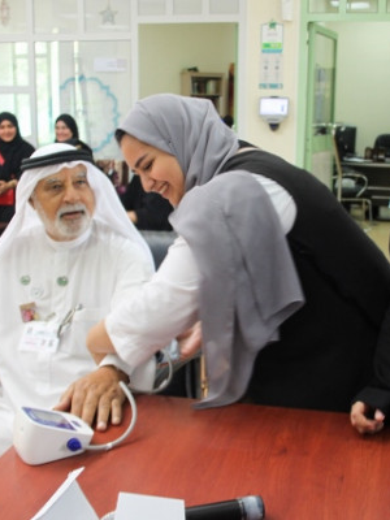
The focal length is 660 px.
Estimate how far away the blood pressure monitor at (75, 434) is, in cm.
119.7
